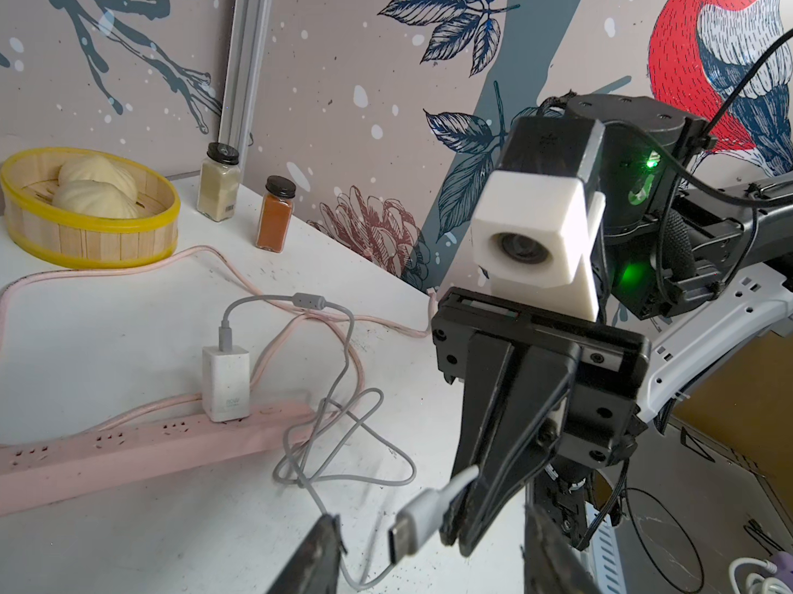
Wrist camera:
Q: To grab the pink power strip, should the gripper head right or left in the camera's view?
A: left
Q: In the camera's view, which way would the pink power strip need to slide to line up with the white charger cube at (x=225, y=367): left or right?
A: right
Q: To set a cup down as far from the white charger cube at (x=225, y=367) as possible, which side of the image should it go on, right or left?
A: right
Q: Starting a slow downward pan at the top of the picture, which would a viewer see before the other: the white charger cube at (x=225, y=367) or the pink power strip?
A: the white charger cube
